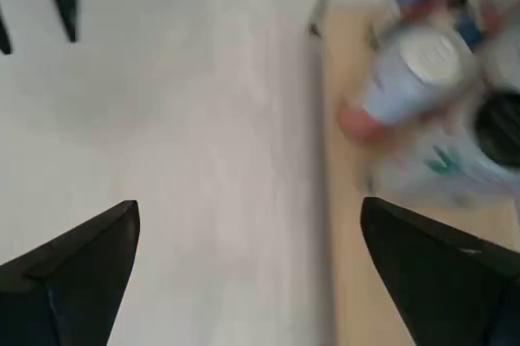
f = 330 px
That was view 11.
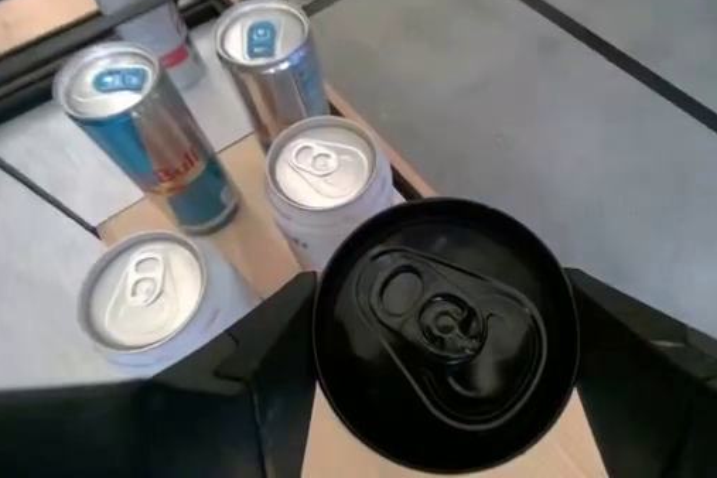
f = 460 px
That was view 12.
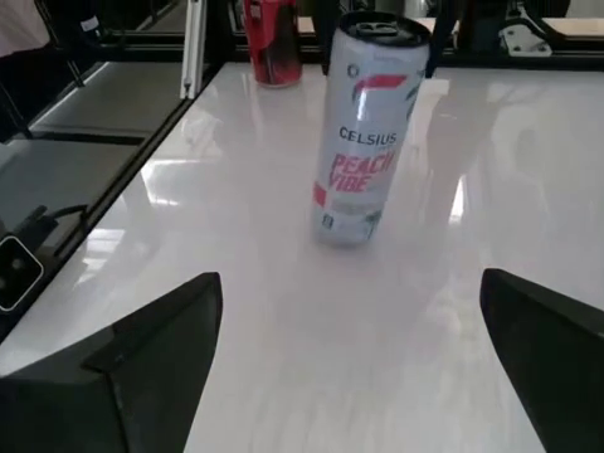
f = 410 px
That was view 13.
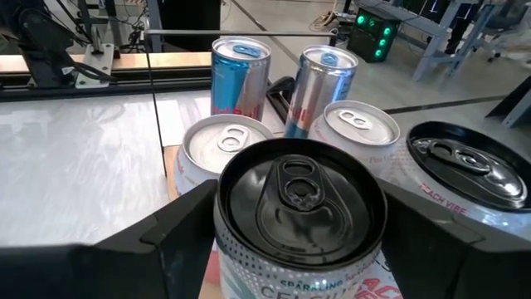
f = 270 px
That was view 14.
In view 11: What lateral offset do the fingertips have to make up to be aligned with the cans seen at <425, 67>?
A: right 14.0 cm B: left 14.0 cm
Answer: A
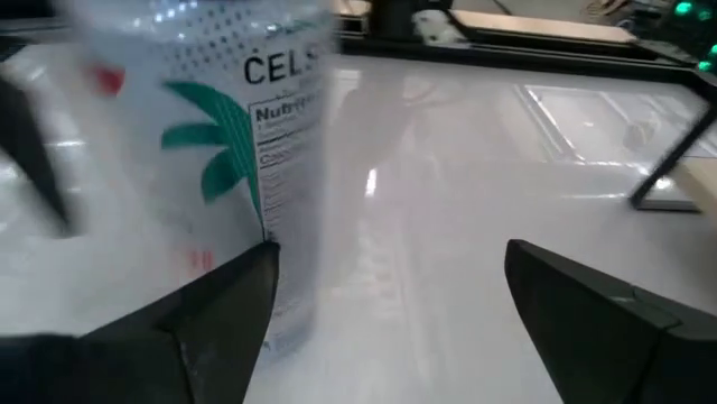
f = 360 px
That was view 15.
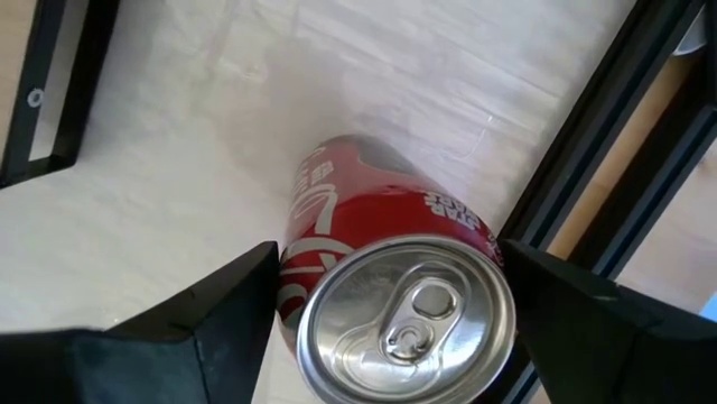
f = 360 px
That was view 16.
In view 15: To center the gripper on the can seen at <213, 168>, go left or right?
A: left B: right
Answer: A
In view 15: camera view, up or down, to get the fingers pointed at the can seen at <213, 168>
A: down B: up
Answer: B
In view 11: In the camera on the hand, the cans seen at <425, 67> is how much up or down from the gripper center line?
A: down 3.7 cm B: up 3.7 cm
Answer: B
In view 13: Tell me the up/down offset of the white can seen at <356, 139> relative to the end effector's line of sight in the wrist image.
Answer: up 1.7 cm
